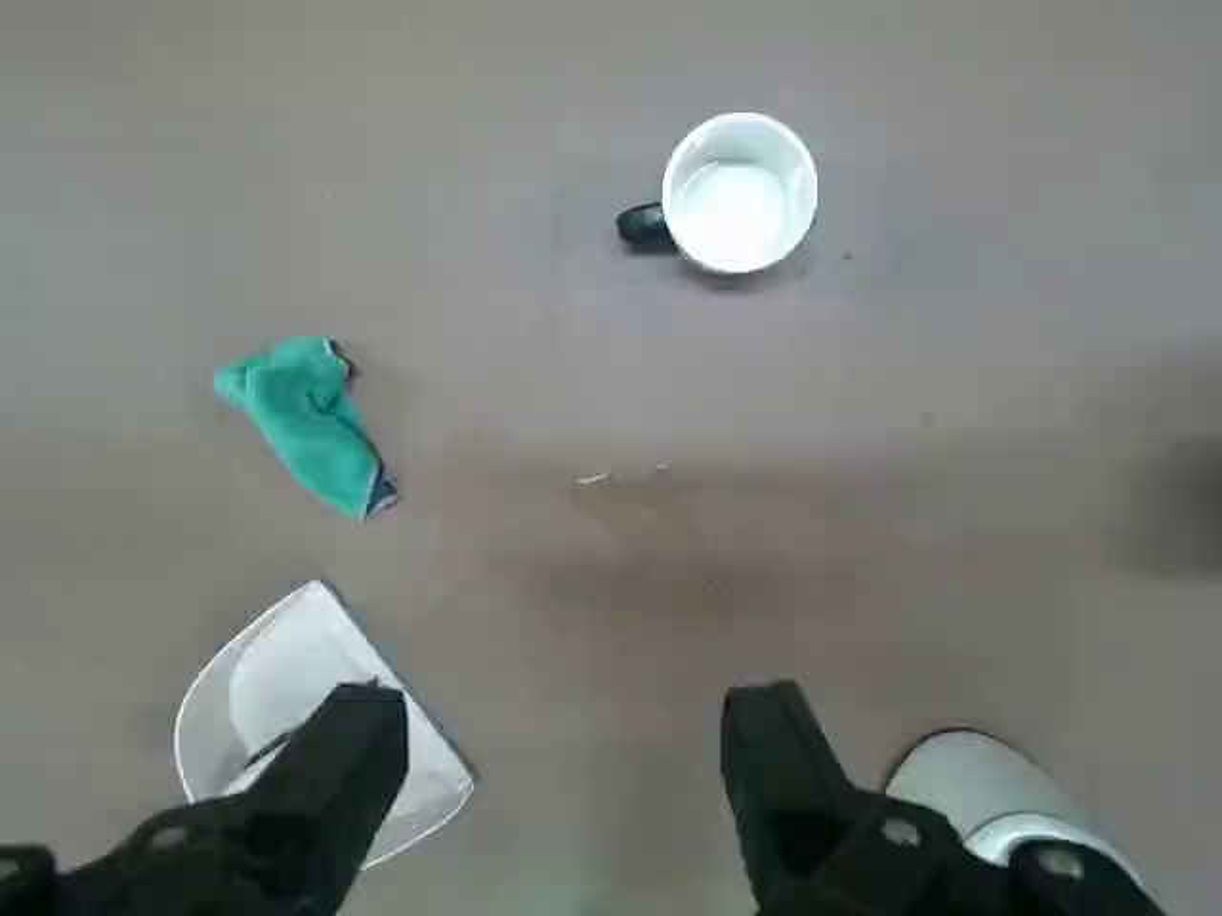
* **object length the green cloth seen at [291, 390]:** 149 mm
* **depth at the green cloth seen at [291, 390]:** 534 mm
* **breadth of the green cloth seen at [291, 390]:** 71 mm
